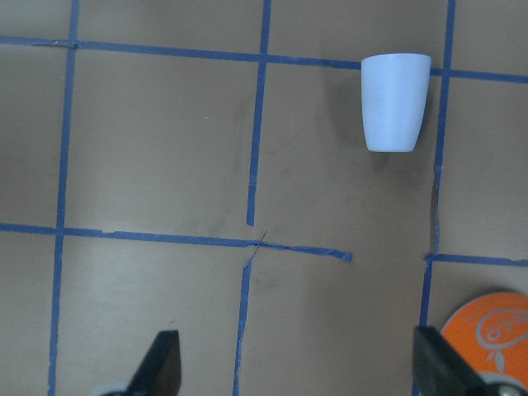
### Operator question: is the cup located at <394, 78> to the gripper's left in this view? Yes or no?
no

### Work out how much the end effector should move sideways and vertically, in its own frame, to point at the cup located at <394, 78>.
12.9 cm right / 16.3 cm up

